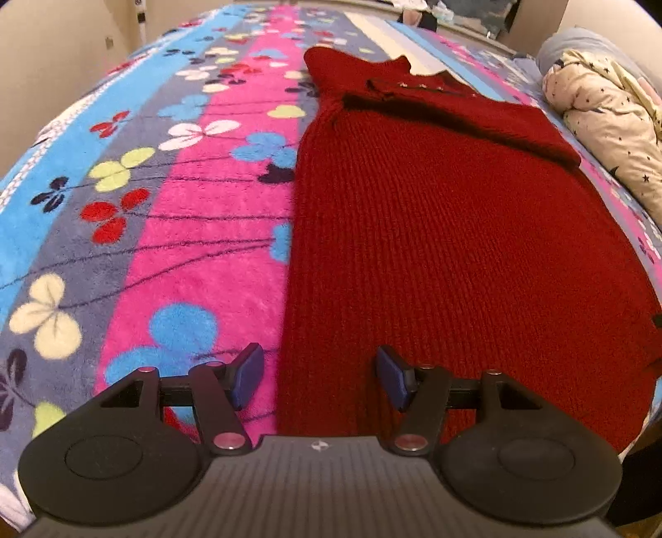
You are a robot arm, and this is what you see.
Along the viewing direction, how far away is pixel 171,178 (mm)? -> about 230 mm
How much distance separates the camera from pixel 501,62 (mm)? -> about 1109 mm
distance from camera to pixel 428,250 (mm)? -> about 216 mm
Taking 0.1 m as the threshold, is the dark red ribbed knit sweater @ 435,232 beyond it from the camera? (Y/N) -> Y
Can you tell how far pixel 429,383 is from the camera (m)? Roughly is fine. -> about 0.09 m
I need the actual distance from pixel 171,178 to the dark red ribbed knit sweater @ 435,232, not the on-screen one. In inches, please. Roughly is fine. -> about 9 in
